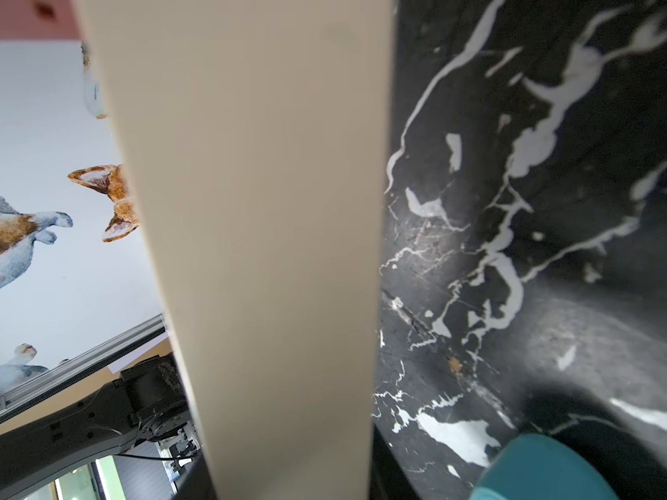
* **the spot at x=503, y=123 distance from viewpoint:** 82 millimeters
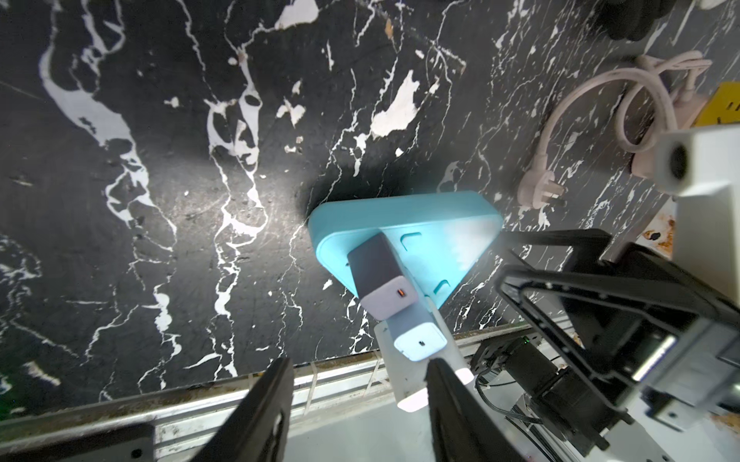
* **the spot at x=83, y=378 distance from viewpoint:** 157 millimeters
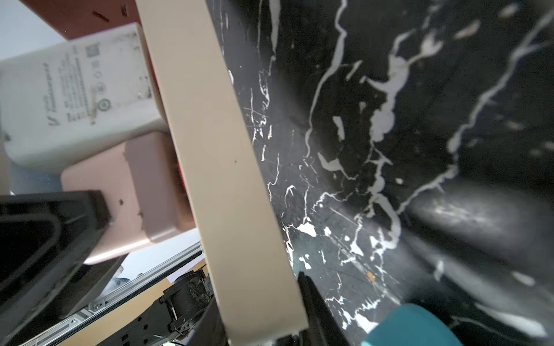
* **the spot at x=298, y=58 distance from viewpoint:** 92 millimeters
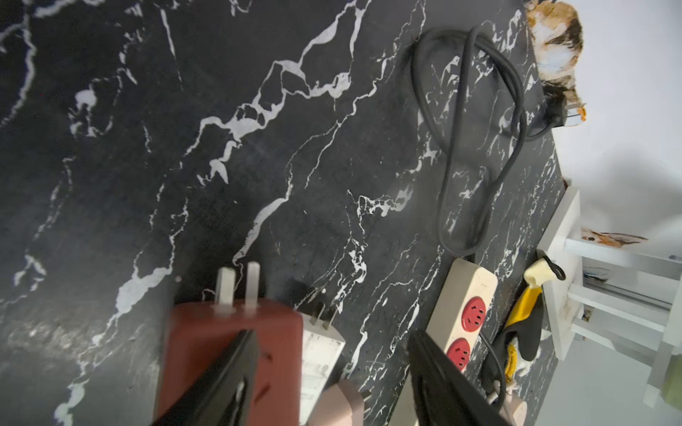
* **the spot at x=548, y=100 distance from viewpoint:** 347 millimeters
